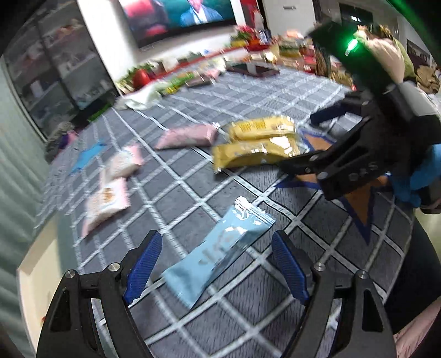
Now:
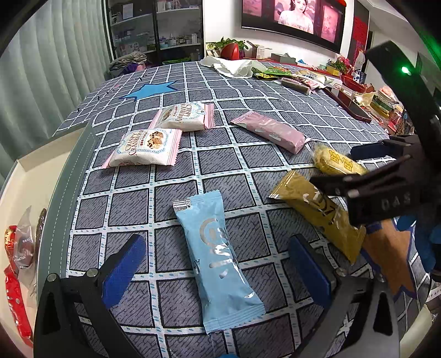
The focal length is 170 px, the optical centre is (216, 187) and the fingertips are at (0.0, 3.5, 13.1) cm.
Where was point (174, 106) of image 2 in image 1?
[110, 161]
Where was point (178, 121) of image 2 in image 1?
[116, 171]
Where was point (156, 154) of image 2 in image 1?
[113, 205]
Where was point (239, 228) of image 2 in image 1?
[191, 223]
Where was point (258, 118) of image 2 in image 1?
[174, 133]
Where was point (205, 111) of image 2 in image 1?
[134, 153]
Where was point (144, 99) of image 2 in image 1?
[88, 166]
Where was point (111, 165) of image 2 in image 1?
[89, 230]
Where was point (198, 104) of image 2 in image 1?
[126, 149]
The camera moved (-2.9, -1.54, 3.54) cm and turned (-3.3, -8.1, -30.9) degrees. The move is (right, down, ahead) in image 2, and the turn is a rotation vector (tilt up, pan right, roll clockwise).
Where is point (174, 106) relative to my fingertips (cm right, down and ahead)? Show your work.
Match in image 1: (110, 161)
Lens distortion: too large to triangulate
Estimated depth ≈ 19.1 cm
Right of the camera ≈ -5.3 cm
Down from the camera ≈ -10.3 cm
From the fingertips = (right, down, depth) − fingertips = (-5.3, -10.3, 19.1) − (0.0, 3.5, 13.1) = (-5.3, -13.8, 6.0) cm
Is that point where the fingertips would close? no
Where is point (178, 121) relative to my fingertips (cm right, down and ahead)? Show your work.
Match in image 1: (116, 171)
Lens distortion: too large to triangulate
Estimated depth ≈ 17.4 cm
Right of the camera ≈ -4.2 cm
Down from the camera ≈ -7.4 cm
From the fingertips = (right, down, depth) − fingertips = (-4.2, -7.4, 17.4) − (0.0, 3.5, 13.1) = (-4.2, -10.9, 4.3) cm
Is that point where the fingertips would close? no
